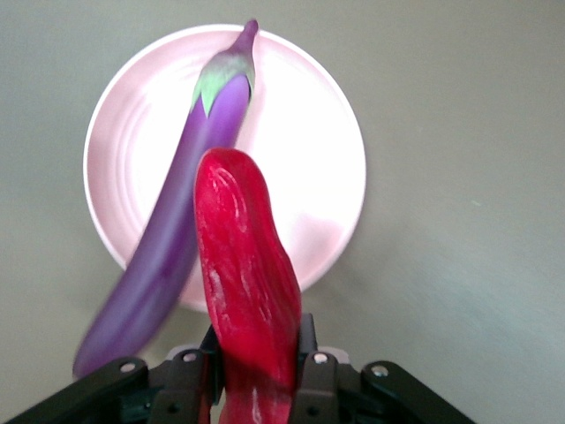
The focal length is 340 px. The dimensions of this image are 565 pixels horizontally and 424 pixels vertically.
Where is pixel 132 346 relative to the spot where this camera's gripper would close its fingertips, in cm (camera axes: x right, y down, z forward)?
(-8.1, 1.6, 3.9)

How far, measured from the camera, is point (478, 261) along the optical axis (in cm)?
26.6

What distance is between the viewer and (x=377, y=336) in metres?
0.272

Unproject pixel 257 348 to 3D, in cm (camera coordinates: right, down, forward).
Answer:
(-1.0, 4.7, 12.0)

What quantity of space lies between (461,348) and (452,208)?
0.113 m

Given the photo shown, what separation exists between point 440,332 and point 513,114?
0.582ft

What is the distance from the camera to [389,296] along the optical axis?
27.0cm

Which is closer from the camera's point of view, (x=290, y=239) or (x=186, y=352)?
(x=186, y=352)

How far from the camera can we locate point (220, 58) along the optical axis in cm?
21.4

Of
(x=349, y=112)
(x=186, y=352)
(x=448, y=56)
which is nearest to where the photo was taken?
(x=186, y=352)

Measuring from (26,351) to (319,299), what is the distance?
0.246 metres

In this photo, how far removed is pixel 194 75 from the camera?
9.90 inches

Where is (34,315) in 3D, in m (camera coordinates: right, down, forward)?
(-0.206, 0.082, 0.279)

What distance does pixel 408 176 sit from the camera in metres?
0.263

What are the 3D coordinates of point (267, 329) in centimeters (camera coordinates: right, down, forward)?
(-0.6, 4.0, 12.0)

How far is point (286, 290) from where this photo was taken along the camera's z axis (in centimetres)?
12.8

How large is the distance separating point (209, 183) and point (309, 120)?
152 millimetres

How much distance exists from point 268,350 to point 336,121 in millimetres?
174

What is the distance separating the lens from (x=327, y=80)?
23.4 cm

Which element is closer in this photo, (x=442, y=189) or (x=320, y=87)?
(x=320, y=87)

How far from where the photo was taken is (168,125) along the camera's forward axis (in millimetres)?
257

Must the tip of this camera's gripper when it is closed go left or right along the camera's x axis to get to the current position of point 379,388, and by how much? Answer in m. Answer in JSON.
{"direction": "right", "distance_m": 0.038}

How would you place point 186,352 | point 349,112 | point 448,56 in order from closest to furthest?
point 186,352 → point 349,112 → point 448,56

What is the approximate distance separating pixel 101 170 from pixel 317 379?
0.221 m

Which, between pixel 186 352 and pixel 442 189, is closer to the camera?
pixel 186 352

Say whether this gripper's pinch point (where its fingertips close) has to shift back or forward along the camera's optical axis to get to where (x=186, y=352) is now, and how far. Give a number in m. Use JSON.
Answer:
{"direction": "back", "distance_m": 0.044}

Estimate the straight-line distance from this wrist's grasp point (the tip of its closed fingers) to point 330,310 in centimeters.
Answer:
11.8
